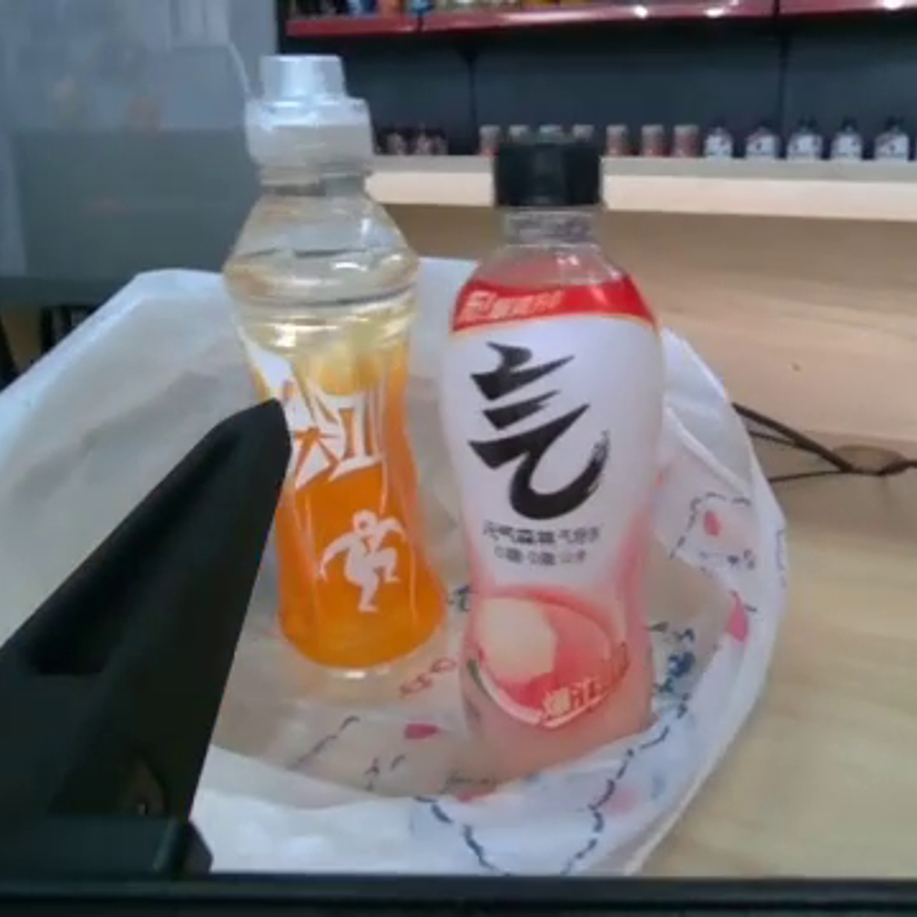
The bottle at pixel <551, 365> — how wide is it in reality? In cm, please. Digits only. 5.9
Check the length of the bottle at pixel <551, 365>. In cm, please. Digits only. 18.5
